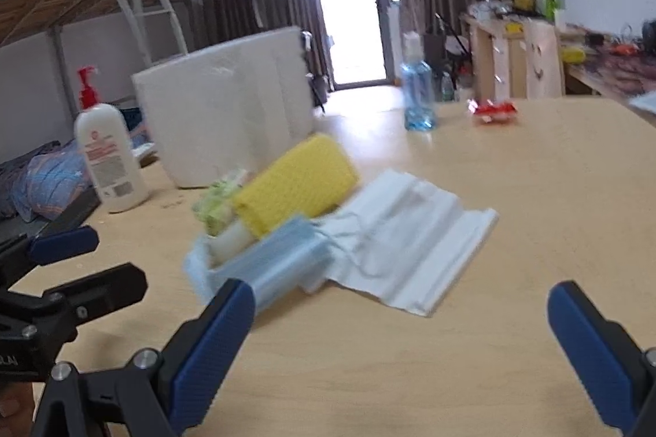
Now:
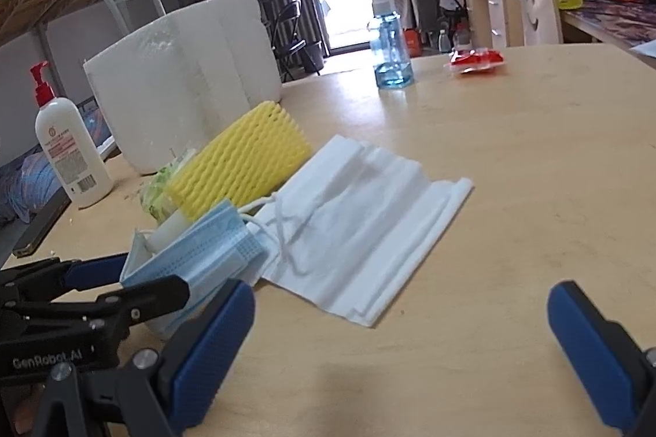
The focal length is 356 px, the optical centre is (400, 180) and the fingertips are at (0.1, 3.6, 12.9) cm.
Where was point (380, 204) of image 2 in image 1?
[428, 224]
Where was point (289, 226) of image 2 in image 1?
[353, 239]
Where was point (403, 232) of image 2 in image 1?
[447, 247]
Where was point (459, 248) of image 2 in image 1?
[492, 261]
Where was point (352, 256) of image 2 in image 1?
[409, 263]
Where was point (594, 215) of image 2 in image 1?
[598, 243]
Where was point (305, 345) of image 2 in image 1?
[371, 332]
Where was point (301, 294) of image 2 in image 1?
[367, 291]
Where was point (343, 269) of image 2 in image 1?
[402, 272]
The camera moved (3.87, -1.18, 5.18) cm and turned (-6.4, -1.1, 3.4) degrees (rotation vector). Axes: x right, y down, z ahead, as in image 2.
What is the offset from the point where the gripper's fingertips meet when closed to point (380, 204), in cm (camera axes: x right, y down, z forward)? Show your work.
Same point in image 1: (428, 224)
Lens distortion: small
Corrected for the turn = (428, 224) rotated by (6.4, 1.1, -3.4) degrees = (436, 182)
Shift in x = 436 - 380 = 56 px
Pixels from centre = 436 - 400 = 36 px
Depth = (focal length * move right - pixels from centre * move ahead) / shift = (356 * 3.87 - 36 * 5.18) / 56 = (1377.72 - 186.48) / 56 = 1191.24 / 56 = 21.3 cm
Right of the camera = (x - centre x) * depth / focal length = (380 - 400) * 21.3 / 356 = -1.2 cm
Down from the camera = (y - centre y) * depth / focal length = (204 - 180) * 21.3 / 356 = 1.4 cm
From the fingertips = (right, down, depth) - fingertips = (-1.2, 1.4, 21.3) - (0.1, 3.6, 12.9) = (-1.3, -2.2, 8.4) cm
Would the fingertips close on that exact spot? no
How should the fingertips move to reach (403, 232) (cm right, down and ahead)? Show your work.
Same point in image 1: (447, 247)
Lens distortion: small
Corrected for the turn = (447, 247) rotated by (6.4, 1.1, -3.4) degrees = (456, 204)
Shift in x = 456 - 403 = 53 px
Pixels from centre = 456 - 400 = 56 px
Depth = (focal length * move right - pixels from centre * move ahead) / shift = (356 * 3.87 - 56 * 5.18) / 53 = (1377.72 - 290.08) / 53 = 1087.64 / 53 = 20.5 cm
Right of the camera = (x - centre x) * depth / focal length = (403 - 400) * 20.5 / 356 = 0.2 cm
Down from the camera = (y - centre y) * depth / focal length = (232 - 180) * 20.5 / 356 = 3.0 cm
From the fingertips = (right, down, depth) - fingertips = (0.2, 3.0, 20.5) - (0.1, 3.6, 12.9) = (0.1, -0.6, 7.6) cm
Would the fingertips close on that exact spot? no
